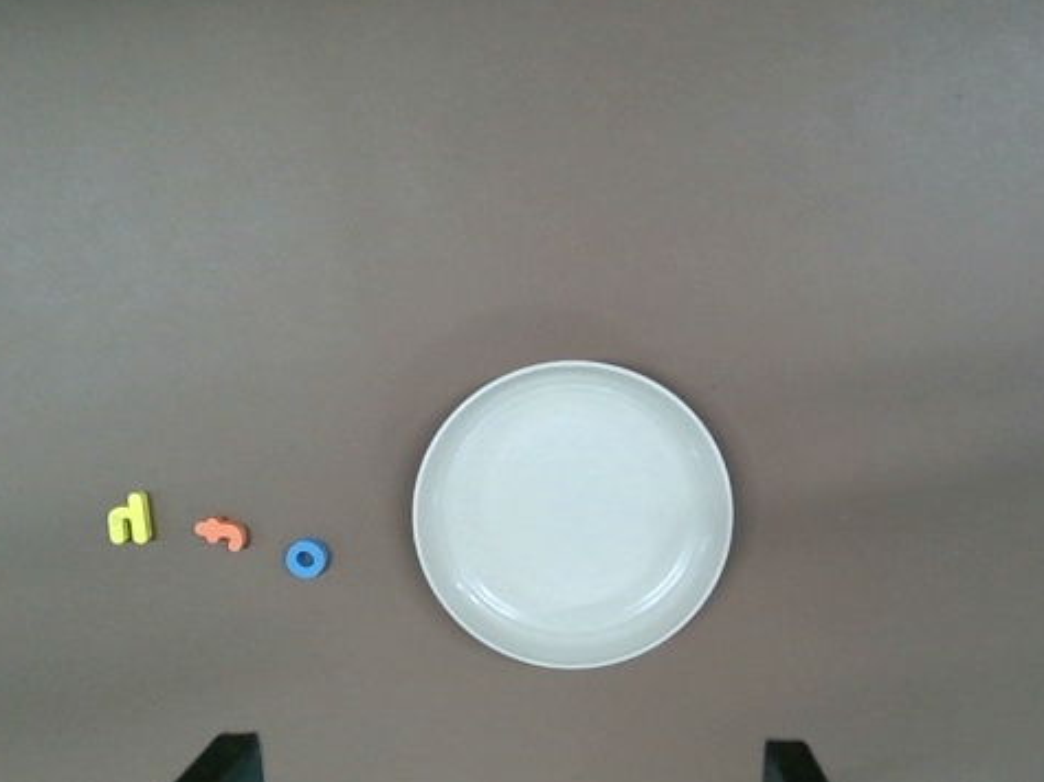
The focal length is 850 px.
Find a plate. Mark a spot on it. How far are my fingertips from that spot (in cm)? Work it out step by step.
Where the fingertips would meet: at (520, 758), depth ≈ 16.4 cm
Plate: at (574, 490), depth ≈ 54.4 cm
Ahead = object depth - fingertip depth = 54.4 - 16.4 = 38.0 cm
Right of the fingertips ≈ 0.9 cm
Down from the fingertips ≈ -3.3 cm
Distance = √(ahead² + right² + down²) = √(38.0² + 0.9² + (-3.3)²) = 38.2 cm
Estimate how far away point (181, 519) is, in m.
0.547
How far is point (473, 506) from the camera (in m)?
0.544
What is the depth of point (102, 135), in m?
0.499
